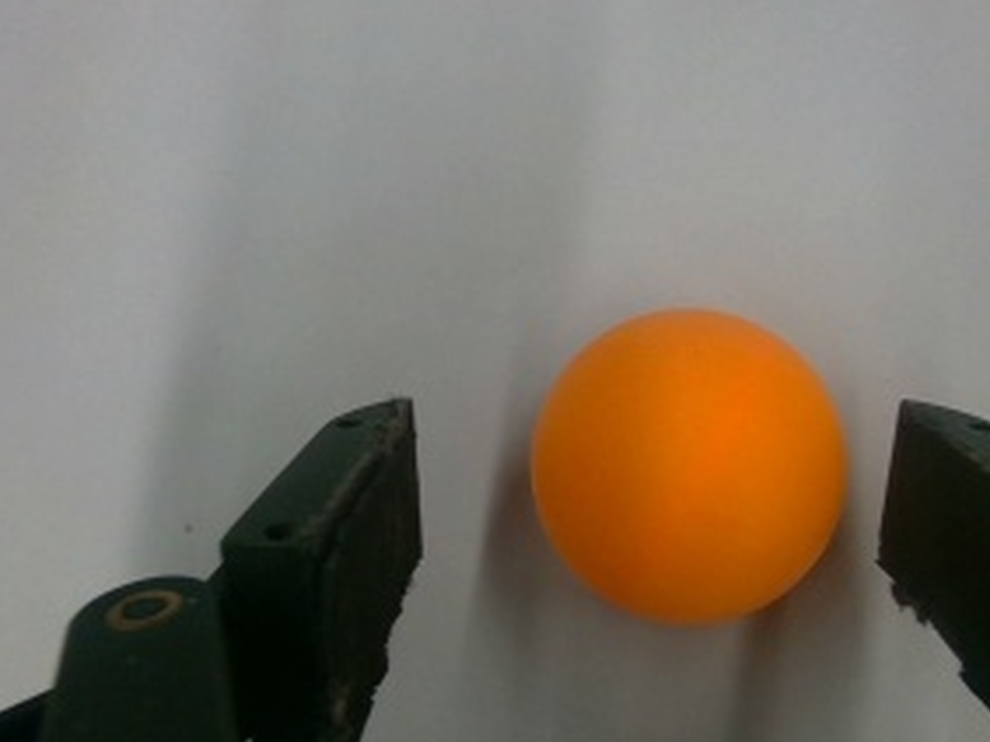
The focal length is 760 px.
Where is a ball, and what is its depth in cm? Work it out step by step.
Pixel: (687, 460)
Edge pixels: (690, 309), (690, 624)
Apparent size = 624 − 309 = 315 px
Physical size ≈ 3.8 cm
Distance = focal length × physical size ÷ apparent size = 760 × 3.8 ÷ 315 = 9.2 cm
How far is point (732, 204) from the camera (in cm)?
12.5
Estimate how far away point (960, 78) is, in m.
0.123
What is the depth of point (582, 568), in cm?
9.4
